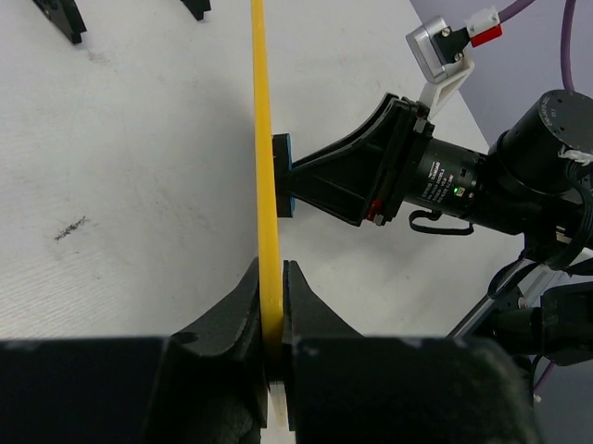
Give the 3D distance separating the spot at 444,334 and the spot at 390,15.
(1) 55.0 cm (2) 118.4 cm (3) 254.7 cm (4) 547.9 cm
1
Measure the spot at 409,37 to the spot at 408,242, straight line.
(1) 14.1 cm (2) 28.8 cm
2
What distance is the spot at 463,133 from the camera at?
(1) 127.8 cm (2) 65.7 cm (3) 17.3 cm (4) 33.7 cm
2
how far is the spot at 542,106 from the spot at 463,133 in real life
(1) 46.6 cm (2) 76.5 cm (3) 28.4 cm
1
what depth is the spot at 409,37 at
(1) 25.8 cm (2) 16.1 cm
1
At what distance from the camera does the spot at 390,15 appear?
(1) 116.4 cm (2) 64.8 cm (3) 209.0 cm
2
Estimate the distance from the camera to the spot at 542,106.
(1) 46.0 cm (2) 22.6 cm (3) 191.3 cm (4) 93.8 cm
2
